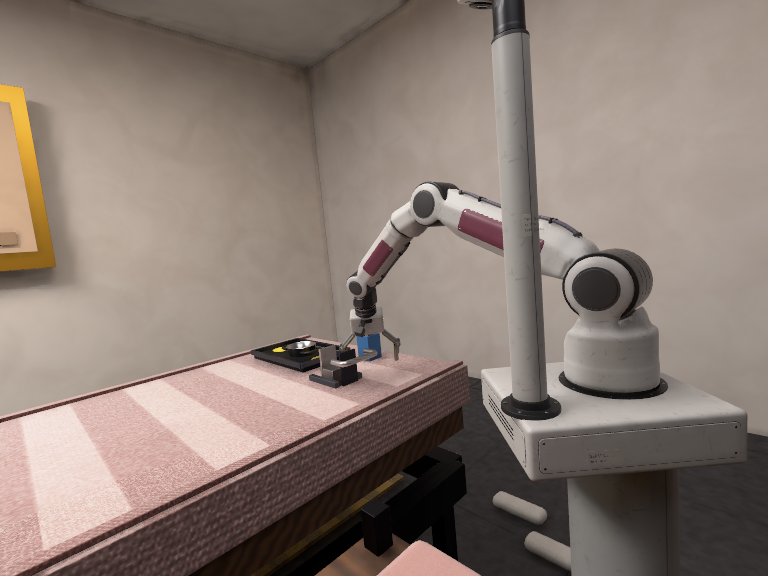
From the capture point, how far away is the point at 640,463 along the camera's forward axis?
1.821 feet

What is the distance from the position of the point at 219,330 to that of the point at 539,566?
3.068 meters

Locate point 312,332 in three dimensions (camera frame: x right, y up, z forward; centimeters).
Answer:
(-78.1, -48.6, 429.3)

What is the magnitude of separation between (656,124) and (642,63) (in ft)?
1.135

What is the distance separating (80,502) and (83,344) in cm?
275.7

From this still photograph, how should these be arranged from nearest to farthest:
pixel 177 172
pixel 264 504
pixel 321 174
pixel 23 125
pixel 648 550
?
pixel 648 550
pixel 264 504
pixel 23 125
pixel 177 172
pixel 321 174

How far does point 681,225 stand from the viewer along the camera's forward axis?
214.3cm

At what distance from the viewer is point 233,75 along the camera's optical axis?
364.6 cm

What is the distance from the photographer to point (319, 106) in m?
4.163

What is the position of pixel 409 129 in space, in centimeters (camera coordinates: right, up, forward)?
(21.8, 135.7, 336.3)

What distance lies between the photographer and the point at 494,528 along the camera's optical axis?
1566 mm

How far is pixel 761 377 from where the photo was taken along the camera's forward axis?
2002mm

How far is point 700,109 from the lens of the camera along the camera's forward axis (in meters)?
2.020

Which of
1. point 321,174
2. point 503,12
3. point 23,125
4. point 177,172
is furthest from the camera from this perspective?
point 321,174

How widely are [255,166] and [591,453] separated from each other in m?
3.867

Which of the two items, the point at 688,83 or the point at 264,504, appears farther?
the point at 688,83

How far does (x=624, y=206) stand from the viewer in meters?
2.320

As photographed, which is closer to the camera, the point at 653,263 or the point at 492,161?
the point at 653,263

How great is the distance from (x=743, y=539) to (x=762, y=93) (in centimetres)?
193.9

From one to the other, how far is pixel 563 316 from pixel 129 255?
3.272 meters

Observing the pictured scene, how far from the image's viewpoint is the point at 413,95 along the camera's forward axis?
3.282 metres

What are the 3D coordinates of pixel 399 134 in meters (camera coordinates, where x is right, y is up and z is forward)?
(0.136, 1.347, 3.448)

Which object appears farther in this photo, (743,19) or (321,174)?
(321,174)
